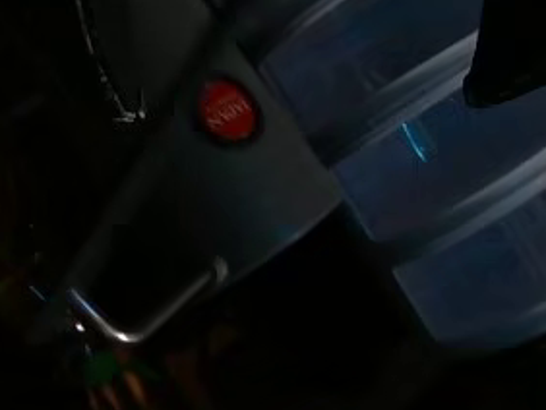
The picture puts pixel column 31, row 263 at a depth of 52.2 centimeters.
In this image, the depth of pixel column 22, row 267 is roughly 51.7 centimeters.
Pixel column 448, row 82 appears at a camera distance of 57.7 centimeters.
